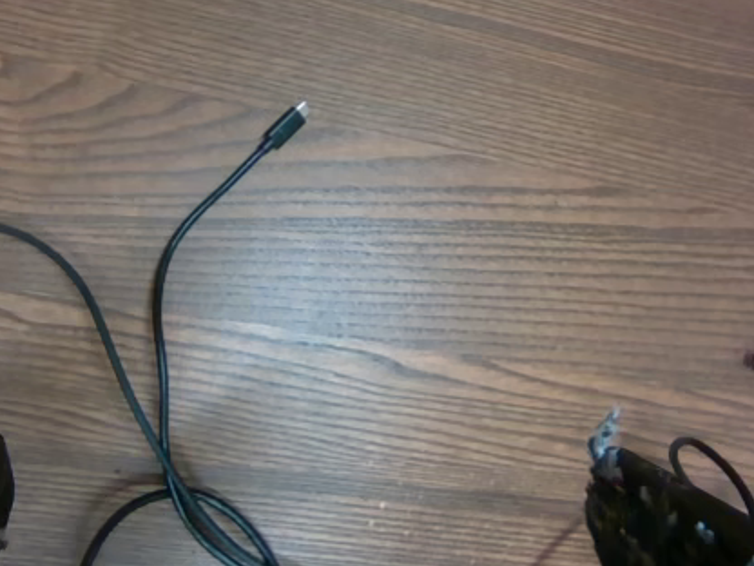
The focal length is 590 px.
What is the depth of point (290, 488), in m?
0.304
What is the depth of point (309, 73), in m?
0.342
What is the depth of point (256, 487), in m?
0.301
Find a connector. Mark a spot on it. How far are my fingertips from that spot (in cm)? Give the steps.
Where the fingertips would meet: at (304, 470), depth: about 9.5 cm
Connector: at (285, 126), depth: about 33.3 cm
Forward = object depth - fingertip depth = 33.3 - 9.5 = 23.8 cm
Right of the fingertips: about -1.3 cm
Down from the fingertips: about -11.0 cm
Distance = sqrt(forward^2 + right^2 + down^2) = sqrt(23.8^2 + (-1.3)^2 + (-11.0)^2) = 26.3 cm
